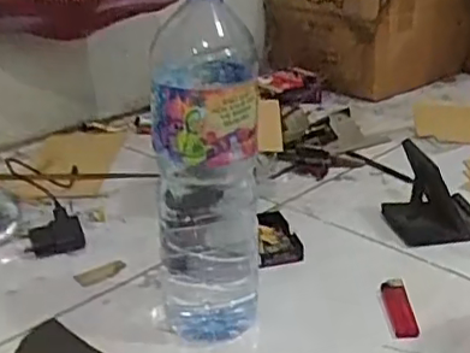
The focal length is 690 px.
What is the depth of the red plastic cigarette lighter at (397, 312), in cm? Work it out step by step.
Endpoints: (389, 279), (408, 338)
Actual size ~ 6.0 cm
Apparent size = sqrt((408 - 389)**2 + (338 - 279)**2) = 62 px
Depth = focal length * actual size / apparent size = 690 * 6.0 / 62 = 66.8 cm
